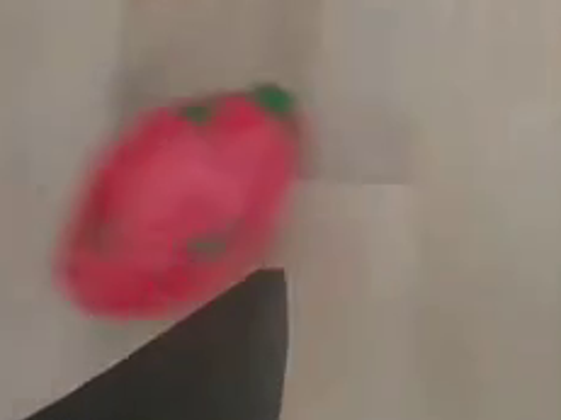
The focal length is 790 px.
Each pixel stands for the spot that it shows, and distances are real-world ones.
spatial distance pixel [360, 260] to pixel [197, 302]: 1.9 in.
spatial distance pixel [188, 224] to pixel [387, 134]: 2.7 in.
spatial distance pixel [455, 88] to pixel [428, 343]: 3.1 in.
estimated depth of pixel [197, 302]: 9.0 in.
